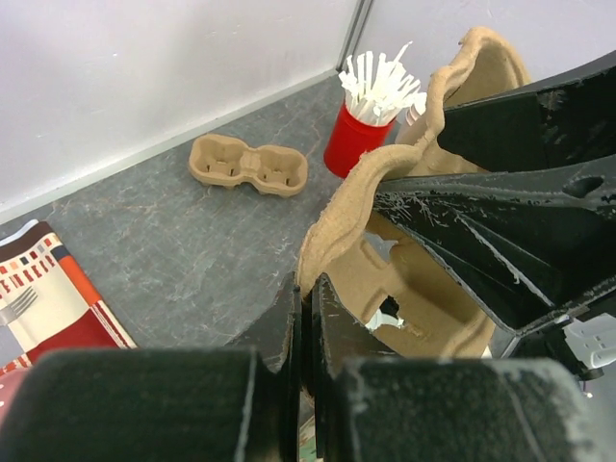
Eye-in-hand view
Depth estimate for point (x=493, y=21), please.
around 28.6 inches
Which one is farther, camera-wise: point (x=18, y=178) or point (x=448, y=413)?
point (x=18, y=178)
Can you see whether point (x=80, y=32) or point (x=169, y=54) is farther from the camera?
point (x=169, y=54)
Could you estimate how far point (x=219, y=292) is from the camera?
around 24.3 inches
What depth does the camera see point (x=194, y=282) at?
around 24.2 inches
